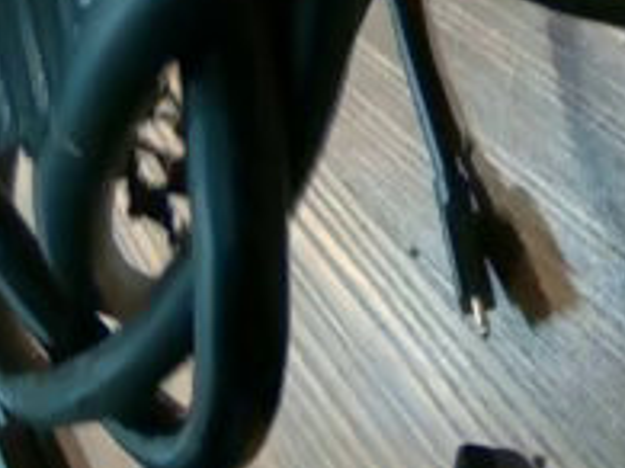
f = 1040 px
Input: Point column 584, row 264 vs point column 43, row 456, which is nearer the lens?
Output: Point column 584, row 264
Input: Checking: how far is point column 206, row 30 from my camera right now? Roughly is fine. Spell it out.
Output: Seven centimetres
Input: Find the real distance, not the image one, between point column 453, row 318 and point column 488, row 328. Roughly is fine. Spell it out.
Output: One centimetre
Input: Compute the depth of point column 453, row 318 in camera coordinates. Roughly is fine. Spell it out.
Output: Twenty-three centimetres
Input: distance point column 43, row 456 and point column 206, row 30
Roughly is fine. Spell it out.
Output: Forty-four centimetres
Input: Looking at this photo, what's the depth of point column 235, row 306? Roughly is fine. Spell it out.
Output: Eight centimetres
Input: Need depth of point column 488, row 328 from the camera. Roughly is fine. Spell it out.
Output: Twenty-two centimetres
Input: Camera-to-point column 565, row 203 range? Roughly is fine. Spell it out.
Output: Twenty centimetres
